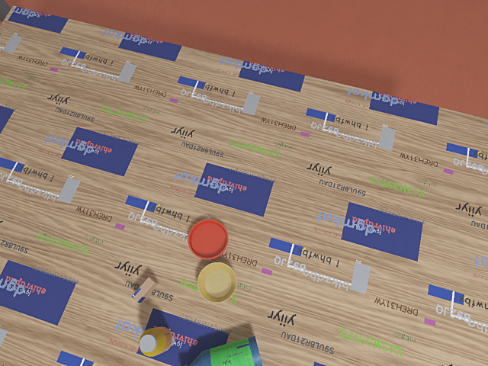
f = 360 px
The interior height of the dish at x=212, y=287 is 3 cm.
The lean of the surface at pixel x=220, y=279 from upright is 90°.
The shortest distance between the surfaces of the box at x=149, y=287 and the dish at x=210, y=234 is 10 cm.
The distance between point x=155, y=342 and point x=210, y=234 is 26 cm.
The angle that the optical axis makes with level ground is 70°.
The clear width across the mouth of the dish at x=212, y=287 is 8 cm.
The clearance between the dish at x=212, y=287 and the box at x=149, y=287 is 9 cm.
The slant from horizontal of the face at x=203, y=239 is 0°.
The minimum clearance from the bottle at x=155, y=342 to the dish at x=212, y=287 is 10 cm.
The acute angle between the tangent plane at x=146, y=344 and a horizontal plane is 0°.
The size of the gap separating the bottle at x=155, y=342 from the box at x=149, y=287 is 6 cm.
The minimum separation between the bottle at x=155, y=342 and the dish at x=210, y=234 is 16 cm.
